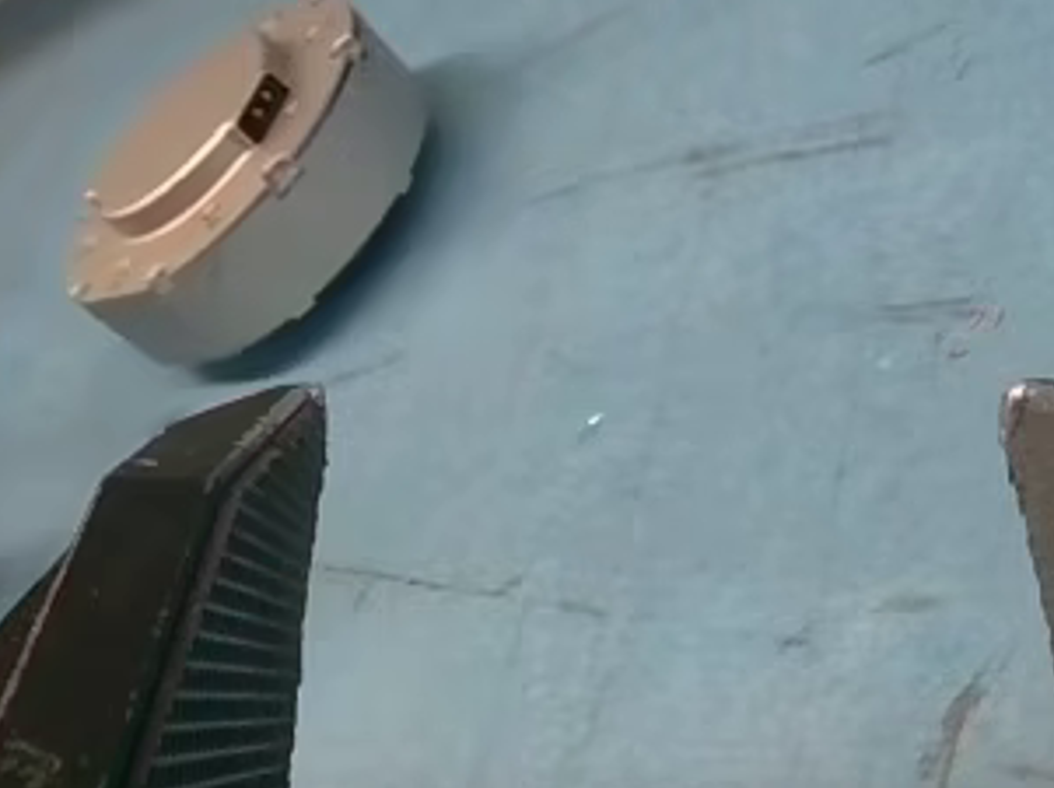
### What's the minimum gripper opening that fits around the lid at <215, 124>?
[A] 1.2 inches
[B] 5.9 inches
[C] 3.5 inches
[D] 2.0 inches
[C] 3.5 inches

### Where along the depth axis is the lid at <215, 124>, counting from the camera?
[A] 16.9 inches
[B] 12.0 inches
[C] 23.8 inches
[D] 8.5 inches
[B] 12.0 inches

